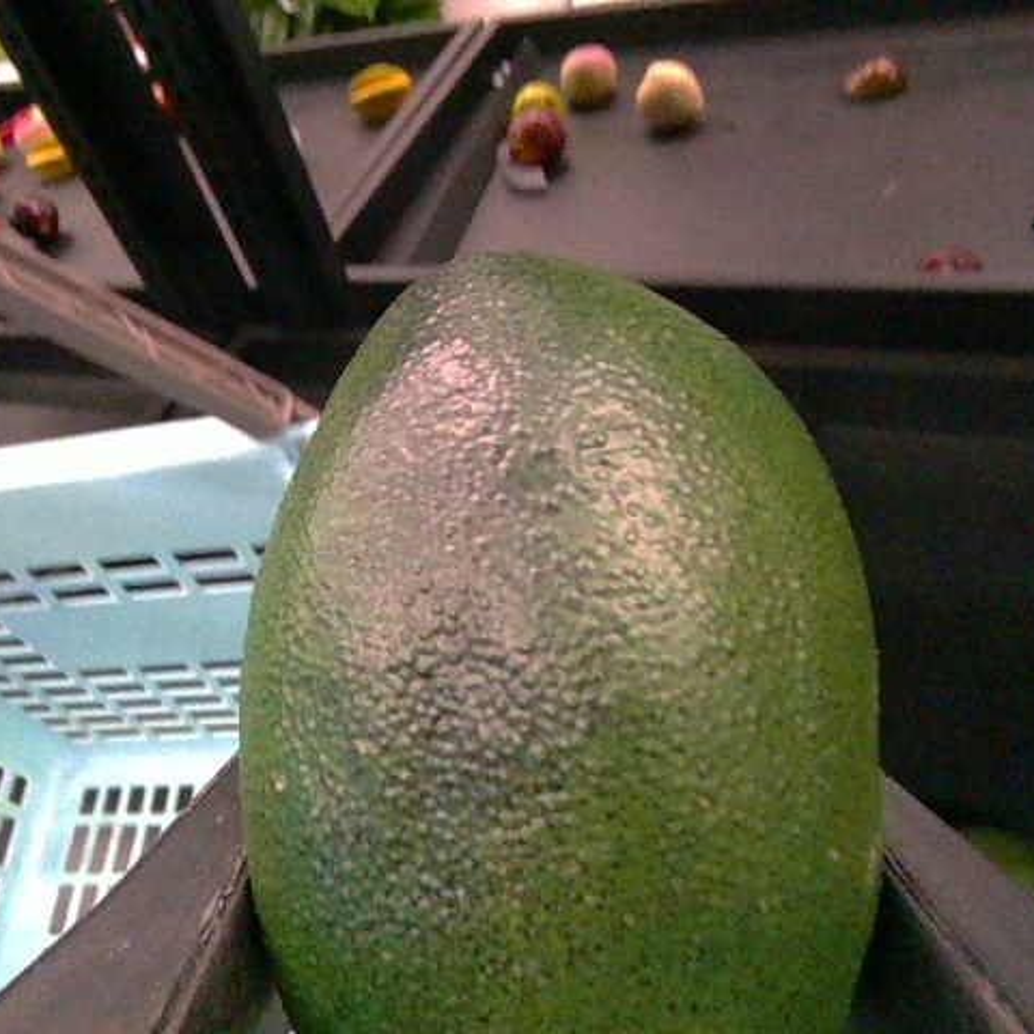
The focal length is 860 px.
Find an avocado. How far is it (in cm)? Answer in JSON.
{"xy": [561, 668], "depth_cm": 6.1}
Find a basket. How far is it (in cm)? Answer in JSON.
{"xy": [14, 658], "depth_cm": 36.0}
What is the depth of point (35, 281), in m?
0.21
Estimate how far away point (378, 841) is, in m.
0.06
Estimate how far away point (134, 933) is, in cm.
6.3
